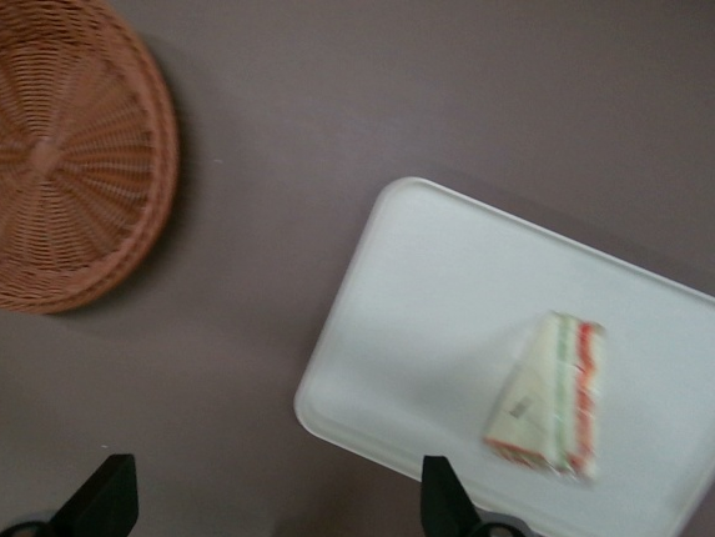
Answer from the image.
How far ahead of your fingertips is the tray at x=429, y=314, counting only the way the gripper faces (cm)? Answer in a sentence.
Moving straight along its axis, the tool tip reaches the level of the tray at x=429, y=314 after 29.3 cm.
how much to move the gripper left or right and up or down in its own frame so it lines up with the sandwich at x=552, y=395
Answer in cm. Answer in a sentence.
The sideways and vertical offset from the gripper's axis to the sandwich at x=552, y=395 is 23.1 cm to the right and 7.7 cm down.
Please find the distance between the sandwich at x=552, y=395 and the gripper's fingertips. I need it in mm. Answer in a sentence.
The Euclidean distance from the gripper fingertips to the sandwich at x=552, y=395 is 367 mm.
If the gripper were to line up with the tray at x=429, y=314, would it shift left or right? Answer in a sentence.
Compared with the jaws, the tray at x=429, y=314 is off to the right.
